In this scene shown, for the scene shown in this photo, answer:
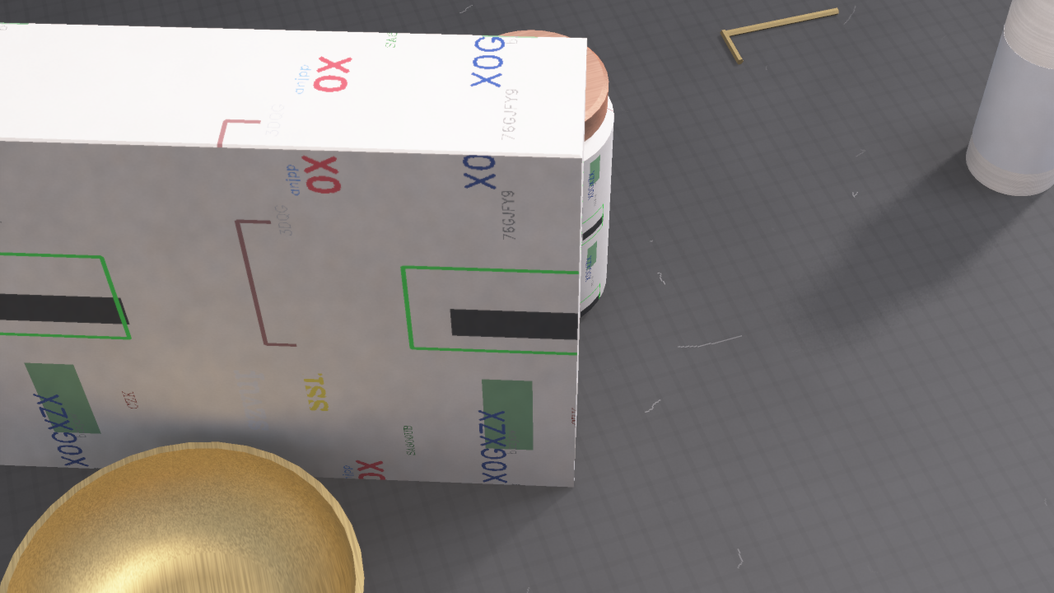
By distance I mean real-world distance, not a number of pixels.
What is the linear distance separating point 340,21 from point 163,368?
297 millimetres

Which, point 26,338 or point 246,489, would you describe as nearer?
point 26,338

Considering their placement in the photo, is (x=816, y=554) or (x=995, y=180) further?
(x=995, y=180)

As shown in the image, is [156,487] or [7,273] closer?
[7,273]

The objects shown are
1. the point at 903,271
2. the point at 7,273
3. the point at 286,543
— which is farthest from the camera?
the point at 903,271

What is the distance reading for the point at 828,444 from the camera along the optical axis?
2.063 feet

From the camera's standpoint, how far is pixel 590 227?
625 millimetres

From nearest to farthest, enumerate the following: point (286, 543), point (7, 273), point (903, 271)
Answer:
point (7, 273), point (286, 543), point (903, 271)

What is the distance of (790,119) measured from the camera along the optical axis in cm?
75.3

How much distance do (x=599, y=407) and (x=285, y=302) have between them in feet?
0.545

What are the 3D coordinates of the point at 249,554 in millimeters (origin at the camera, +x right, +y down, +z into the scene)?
(-109, 102, 592)

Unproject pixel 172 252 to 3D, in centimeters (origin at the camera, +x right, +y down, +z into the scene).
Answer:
(-12.1, -1.5, 51.5)

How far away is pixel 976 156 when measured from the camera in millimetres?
720

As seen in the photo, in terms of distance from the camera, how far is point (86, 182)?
49.0 centimetres

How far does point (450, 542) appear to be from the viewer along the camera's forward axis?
601 mm

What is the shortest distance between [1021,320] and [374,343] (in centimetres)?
30.1

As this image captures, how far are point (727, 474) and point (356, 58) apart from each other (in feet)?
0.784

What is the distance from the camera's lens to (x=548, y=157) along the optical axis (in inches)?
18.51

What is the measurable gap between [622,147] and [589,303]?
0.363 feet

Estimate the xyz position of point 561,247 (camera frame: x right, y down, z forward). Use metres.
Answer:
(0.012, -0.016, 0.502)

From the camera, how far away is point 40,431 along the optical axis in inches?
23.81

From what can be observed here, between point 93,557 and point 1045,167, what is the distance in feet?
1.500

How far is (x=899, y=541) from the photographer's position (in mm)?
599
